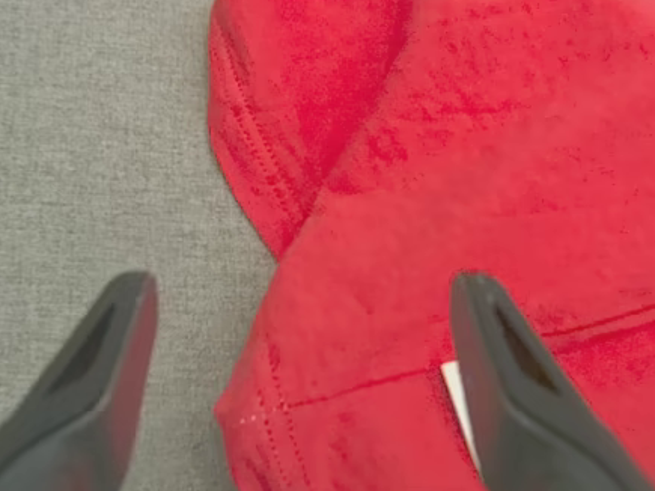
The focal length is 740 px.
Operator: What's the depth to the surface at (511,44)?
Robot: In this image, the depth of the surface at (511,44) is roughly 21.9cm.
Operator: How far away does the surface at (139,217) sit from the point where this was shot?
Robot: Looking through the camera, the surface at (139,217) is about 22.2cm away.
Operator: Say the depth of the surface at (432,124).
Robot: The surface at (432,124) lies at roughly 21.8cm from the camera.
Operator: camera to the surface at (405,324) distance pls
Robot: The surface at (405,324) has a depth from the camera of 18.5cm.
